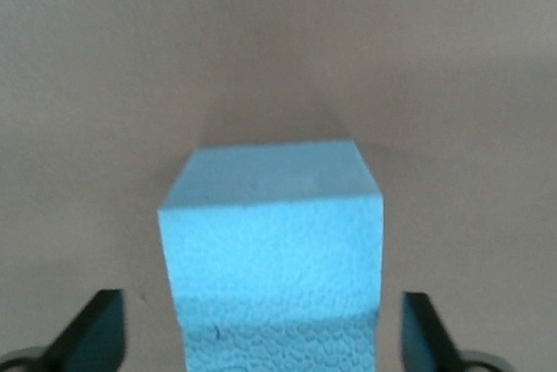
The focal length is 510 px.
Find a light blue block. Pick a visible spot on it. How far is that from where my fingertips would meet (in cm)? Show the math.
Where the fingertips would meet: at (262, 324), depth ~ 16.4 cm
Light blue block: at (271, 228), depth ~ 13.1 cm
Forward = object depth - fingertip depth = 13.1 - 16.4 = -3.3 cm
Right of the fingertips ~ 0.4 cm
Down from the fingertips ~ -3.7 cm
Total distance = sqrt(forward**2 + right**2 + down**2) = sqrt((-3.3)**2 + 0.4**2 + (-3.7)**2) = 5.0 cm
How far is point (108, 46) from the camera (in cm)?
18.2
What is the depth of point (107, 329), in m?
0.139
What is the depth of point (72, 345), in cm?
12.0
